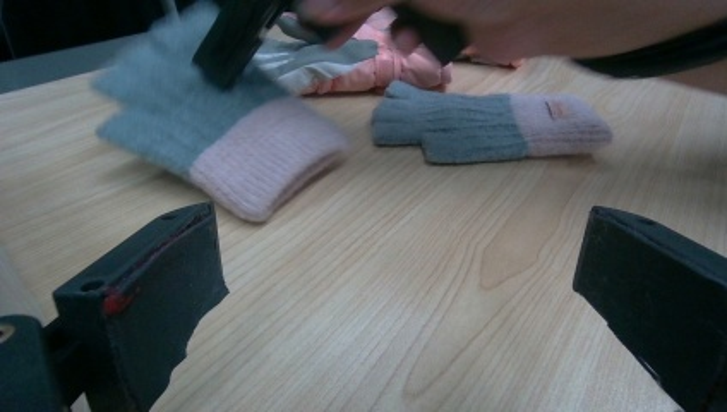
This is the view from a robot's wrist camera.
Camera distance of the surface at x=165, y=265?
7.2 cm.

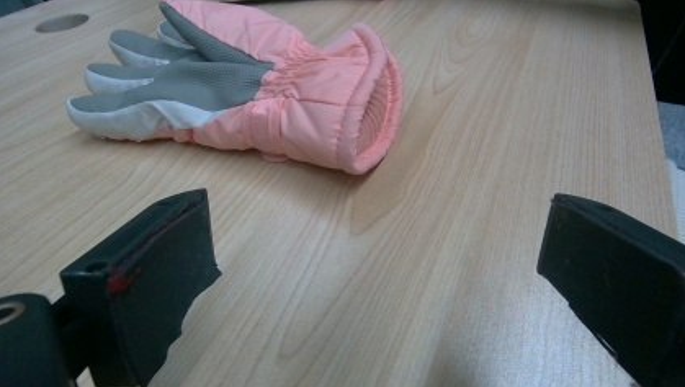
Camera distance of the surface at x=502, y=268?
14.4 cm.

